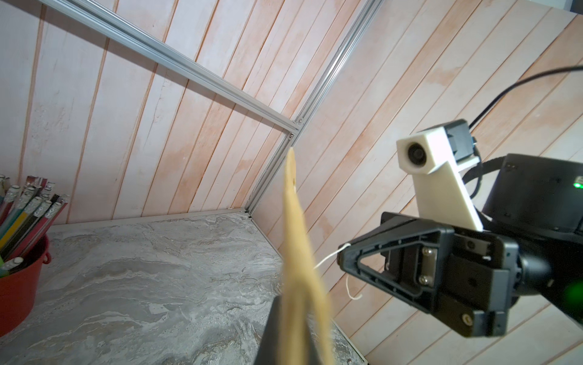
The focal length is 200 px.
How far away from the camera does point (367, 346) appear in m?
0.66

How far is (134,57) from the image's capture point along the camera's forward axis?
1.196 ft

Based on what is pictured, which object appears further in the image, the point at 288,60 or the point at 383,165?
the point at 383,165

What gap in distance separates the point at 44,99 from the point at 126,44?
15.2 centimetres

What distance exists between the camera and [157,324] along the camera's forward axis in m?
0.37

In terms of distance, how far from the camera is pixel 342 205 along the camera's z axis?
71.8cm

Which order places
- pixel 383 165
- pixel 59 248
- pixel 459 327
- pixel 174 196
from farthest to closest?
pixel 383 165
pixel 174 196
pixel 59 248
pixel 459 327

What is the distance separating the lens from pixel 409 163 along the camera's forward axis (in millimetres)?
181

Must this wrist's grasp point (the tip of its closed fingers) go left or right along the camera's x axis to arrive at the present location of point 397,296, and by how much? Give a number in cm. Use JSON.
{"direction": "right", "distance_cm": 8.6}

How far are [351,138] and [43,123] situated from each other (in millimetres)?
725

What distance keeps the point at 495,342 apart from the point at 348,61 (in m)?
0.85

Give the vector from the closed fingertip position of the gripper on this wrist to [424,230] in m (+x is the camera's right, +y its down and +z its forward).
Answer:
(0.107, -0.019, 0.063)

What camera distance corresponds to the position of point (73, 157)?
1.253ft

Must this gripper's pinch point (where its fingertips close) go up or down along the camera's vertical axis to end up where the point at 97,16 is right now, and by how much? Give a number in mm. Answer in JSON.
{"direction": "up", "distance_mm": 270}

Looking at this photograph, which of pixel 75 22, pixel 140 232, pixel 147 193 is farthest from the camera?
pixel 147 193

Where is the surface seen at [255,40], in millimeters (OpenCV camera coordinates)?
(-76, -333, 496)

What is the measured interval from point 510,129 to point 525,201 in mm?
512

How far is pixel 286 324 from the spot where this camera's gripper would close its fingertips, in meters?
0.02

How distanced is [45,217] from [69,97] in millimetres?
203

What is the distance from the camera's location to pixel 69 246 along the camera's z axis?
386mm

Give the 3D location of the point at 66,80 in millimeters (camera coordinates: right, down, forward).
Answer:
(-348, -157, 323)

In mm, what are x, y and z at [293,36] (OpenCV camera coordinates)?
(20, -387, 562)

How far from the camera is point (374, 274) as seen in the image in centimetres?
15.4

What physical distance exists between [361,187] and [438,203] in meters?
0.53

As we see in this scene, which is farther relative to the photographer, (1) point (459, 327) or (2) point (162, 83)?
(2) point (162, 83)

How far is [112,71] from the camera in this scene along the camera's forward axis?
35.4 centimetres

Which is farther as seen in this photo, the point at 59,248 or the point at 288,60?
the point at 288,60
